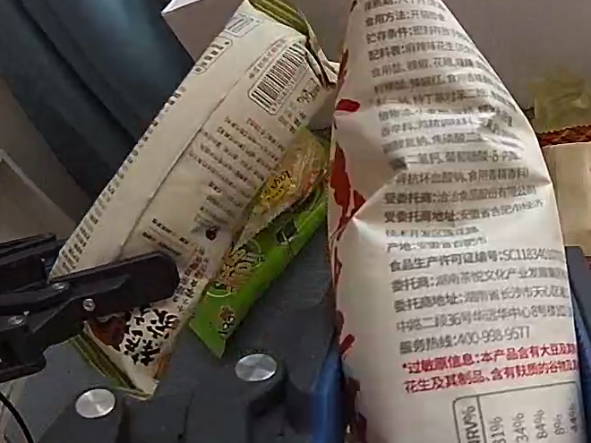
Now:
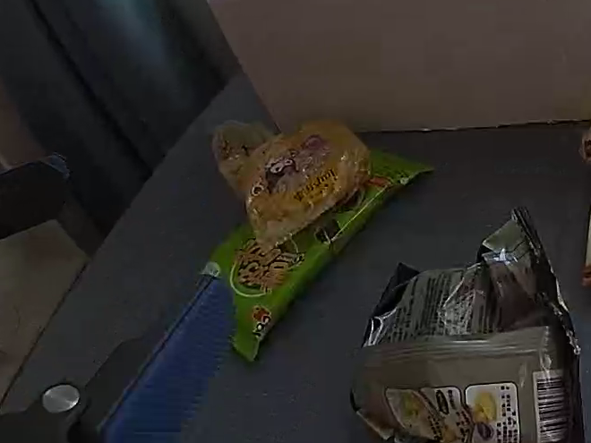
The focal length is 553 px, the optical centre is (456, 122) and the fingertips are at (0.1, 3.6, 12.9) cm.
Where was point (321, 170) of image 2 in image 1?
[277, 172]
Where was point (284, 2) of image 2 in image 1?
[238, 8]
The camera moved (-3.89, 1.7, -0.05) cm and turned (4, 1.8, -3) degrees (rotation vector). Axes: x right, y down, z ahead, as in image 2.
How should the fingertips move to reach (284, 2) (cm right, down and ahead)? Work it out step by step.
Same point in image 1: (238, 8)
Lens distortion: too large to triangulate
Depth by eye: about 31.1 cm
Right of the camera: about -10.2 cm
Down from the camera: about -7.1 cm
Offset = (right, down, depth) - fingertips = (-10.2, -7.1, 31.1) - (0.1, 3.6, 12.9) = (-10.3, -10.7, 18.2) cm
Between the fingers? no
